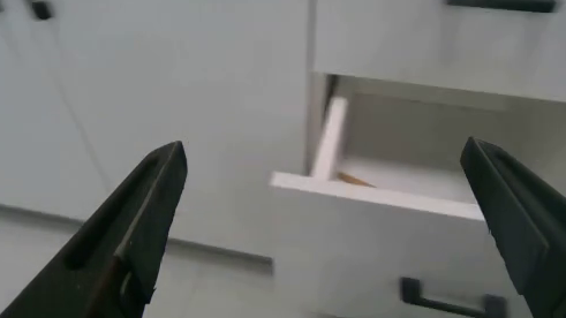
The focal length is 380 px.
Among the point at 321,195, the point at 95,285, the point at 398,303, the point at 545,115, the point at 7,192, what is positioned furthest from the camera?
the point at 7,192

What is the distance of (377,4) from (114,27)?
0.337 meters

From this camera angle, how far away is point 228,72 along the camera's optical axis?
0.509 meters

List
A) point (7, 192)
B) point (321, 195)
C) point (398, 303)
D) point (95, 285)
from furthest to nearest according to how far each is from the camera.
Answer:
point (7, 192) > point (398, 303) > point (321, 195) > point (95, 285)

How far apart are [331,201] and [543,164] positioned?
40.2cm

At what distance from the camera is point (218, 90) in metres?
0.533

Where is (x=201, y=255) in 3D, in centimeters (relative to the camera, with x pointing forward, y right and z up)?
(91.1, -19.9, -23.4)

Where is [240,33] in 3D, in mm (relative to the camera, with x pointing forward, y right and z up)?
(469, -53, 154)

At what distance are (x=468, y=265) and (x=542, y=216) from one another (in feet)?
0.919

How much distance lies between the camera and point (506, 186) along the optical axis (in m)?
0.101

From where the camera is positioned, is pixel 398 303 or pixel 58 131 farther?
pixel 58 131

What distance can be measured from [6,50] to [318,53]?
46.8cm

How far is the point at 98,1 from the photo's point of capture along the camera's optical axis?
0.482 meters

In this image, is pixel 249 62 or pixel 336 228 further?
pixel 249 62

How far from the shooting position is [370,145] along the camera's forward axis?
1.994 ft

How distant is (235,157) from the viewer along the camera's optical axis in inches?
24.21

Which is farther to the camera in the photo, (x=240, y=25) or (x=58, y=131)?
(x=58, y=131)

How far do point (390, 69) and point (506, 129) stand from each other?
0.327m

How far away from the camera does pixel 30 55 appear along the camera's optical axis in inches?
22.37

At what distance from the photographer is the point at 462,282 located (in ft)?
1.161

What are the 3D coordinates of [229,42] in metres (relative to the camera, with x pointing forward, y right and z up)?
(0.479, -0.067, 0.147)

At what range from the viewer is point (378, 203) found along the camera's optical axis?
0.305 metres

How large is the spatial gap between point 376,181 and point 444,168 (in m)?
0.113
